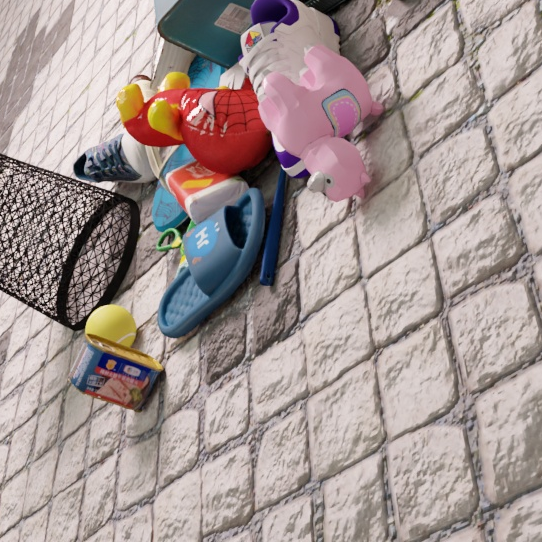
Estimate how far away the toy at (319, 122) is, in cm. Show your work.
Edge pixels: (277, 72), (359, 201)
Physical size across the line of sight ≈ 15.3 cm
Size in pixels = √((359 − 277)² + (201 − 72)²) = 153 px
Focal length ≈ 920 px
Distance from the camera = focal length × physical size / size in pixels = 920 × 15.3 / 153 = 92.0 cm
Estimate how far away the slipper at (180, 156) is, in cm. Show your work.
Edge pixels: (200, 57), (158, 231)
Physical size across the line of sight ≈ 24.4 cm
Size in pixels = √((200 − 158)² + (231 − 57)²) = 179 px
Distance from the camera = focal length × physical size / size in pixels = 920 × 24.4 / 179 = 125.4 cm
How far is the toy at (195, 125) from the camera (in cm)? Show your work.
Edge pixels: (119, 115), (270, 134)
Physical size across the line of sight ≈ 18.5 cm
Size in pixels = √((270 − 119)² + (134 − 115)²) = 152 px
Distance from the camera = focal length × physical size / size in pixels = 920 × 18.5 / 152 = 112.0 cm
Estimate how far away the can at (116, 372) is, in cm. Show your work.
Edge pixels: (79, 360), (153, 387)
Physical size across the line of sight ≈ 9.3 cm
Size in pixels = √((153 − 79)² + (387 − 360)²) = 79 px
Distance from the camera = focal length × physical size / size in pixels = 920 × 9.3 / 79 = 108.3 cm
